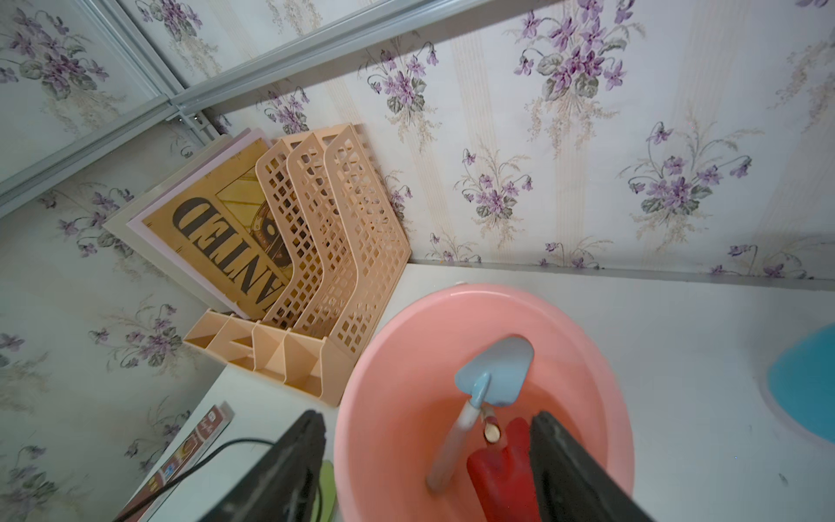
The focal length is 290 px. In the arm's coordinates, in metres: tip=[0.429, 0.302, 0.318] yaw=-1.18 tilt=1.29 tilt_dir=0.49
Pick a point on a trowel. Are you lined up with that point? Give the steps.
Trowel: at (497, 375)
Spot straight below the gripper: below the picture
Offset right in the picture: about 0.013 m
Offset up in the picture: about 0.113 m
Picture right, in the arm's axes = (cos(yaw), sin(yaw)) = (cos(-1.18), sin(-1.18)) = (0.381, -0.925)
Picture up, in the arm's axes = (-sin(yaw), cos(yaw)) = (0.925, 0.381)
Move = offset right * picture right + offset up * picture up = 0.013 * (0.381, -0.925) + 0.113 * (0.925, 0.381) = (0.109, 0.031) m
Target = tip + move = (0.429, 0.302) + (0.109, 0.031) = (0.538, 0.333) m
Distance to move = sqrt(0.109^2 + 0.031^2) = 0.113 m
Lined up (within 0.02 m)? 0.113 >= 0.02, so no
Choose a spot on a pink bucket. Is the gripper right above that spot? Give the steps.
Pink bucket: at (389, 406)
Spot straight below the gripper: below the picture
Offset right in the picture: about -0.091 m
Offset up in the picture: about 0.080 m
Picture right, in the arm's axes = (cos(yaw), sin(yaw)) = (cos(-1.18), sin(-1.18)) = (0.381, -0.925)
Picture up, in the arm's axes = (-sin(yaw), cos(yaw)) = (0.925, 0.381)
Move = offset right * picture right + offset up * picture up = -0.091 * (0.381, -0.925) + 0.080 * (0.925, 0.381) = (0.039, 0.115) m
Target = tip + move = (0.429, 0.302) + (0.039, 0.115) = (0.468, 0.417) m
Distance to move = sqrt(0.039^2 + 0.115^2) = 0.121 m
Lined up (within 0.02 m)? 0.121 >= 0.02, so no
